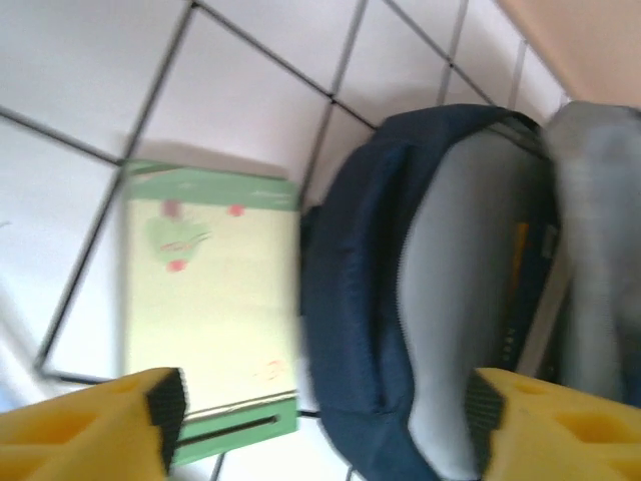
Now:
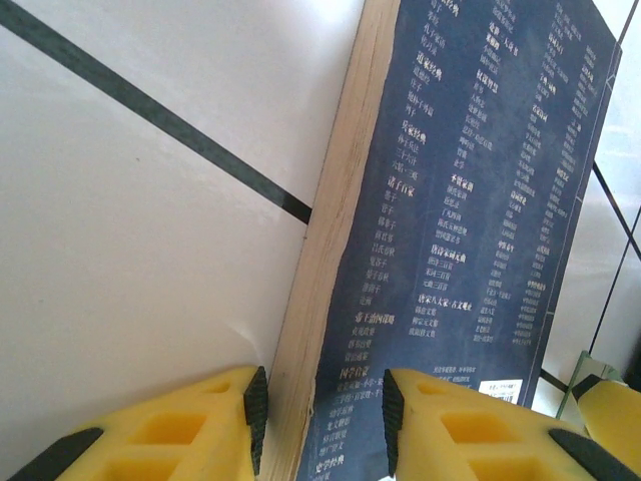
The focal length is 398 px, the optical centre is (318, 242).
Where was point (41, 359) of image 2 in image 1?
out of view
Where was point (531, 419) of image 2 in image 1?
on the gripper
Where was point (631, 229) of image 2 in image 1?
[330, 92]
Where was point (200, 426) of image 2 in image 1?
on the gripper
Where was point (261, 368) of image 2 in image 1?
on the gripper
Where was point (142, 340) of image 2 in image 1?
out of view
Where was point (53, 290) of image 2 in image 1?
out of view
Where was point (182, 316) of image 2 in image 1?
out of view
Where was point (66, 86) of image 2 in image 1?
out of view
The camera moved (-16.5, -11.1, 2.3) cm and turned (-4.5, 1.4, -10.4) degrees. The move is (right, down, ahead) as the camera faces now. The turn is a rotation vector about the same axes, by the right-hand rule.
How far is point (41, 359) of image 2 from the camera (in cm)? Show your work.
Same point in image 1: out of view, so can't triangulate
Estimated depth ≈ 6.7 cm
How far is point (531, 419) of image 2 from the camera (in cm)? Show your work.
Same point in image 1: it moves with the camera, so can't triangulate
Estimated depth ≈ 6.7 cm
